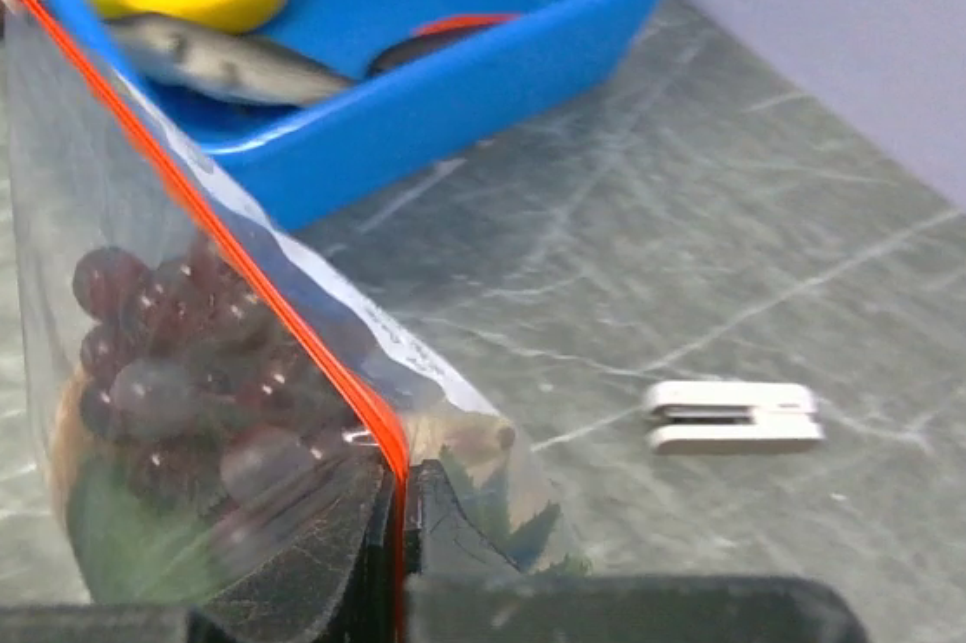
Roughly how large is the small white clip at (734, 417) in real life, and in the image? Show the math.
Real size ≈ 9.8 cm
Edge pixels: (649, 417), (814, 417)
Size in the image = 814 - 649 = 165 px
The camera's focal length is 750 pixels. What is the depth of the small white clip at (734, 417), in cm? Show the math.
Distance = focal length · real size / size in the image = 750 · 9.8 / 165 = 44.5 cm
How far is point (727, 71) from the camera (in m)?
0.607
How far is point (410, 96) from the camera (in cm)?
40.9
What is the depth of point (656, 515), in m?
0.444
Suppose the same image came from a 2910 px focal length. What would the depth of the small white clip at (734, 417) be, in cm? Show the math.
Distance = focal length · real size / size in the image = 2910 · 9.8 / 165 = 172.8 cm
